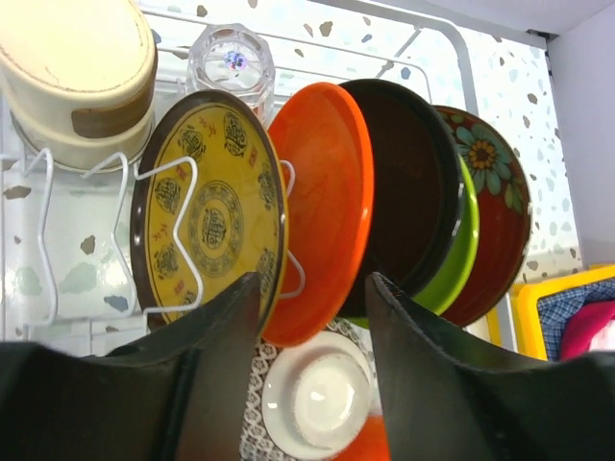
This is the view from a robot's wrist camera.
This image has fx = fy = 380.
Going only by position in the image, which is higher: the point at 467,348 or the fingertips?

The fingertips are higher in the image.

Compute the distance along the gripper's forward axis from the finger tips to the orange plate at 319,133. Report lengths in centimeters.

Close to 9.7 cm.

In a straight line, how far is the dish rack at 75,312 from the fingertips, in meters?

Approximately 0.181 m.

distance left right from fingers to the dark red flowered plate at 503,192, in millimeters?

Close to 113 mm right.

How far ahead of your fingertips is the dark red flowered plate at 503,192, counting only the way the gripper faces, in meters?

Estimated 0.082 m.

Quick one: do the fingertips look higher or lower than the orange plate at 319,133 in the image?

In the image, the fingertips appear lower than the orange plate at 319,133.

